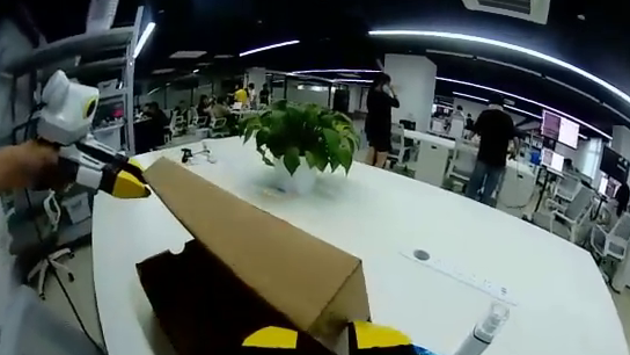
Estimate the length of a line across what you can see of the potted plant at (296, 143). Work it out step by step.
Real span ≈ 29.4 cm
Endpoints: (263, 161), (348, 118)
Span in pixels = √((348 - 263)² + (161 - 118)²) = 95 px
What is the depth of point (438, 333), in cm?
32.2
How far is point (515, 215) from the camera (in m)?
2.33
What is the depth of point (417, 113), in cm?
491.1
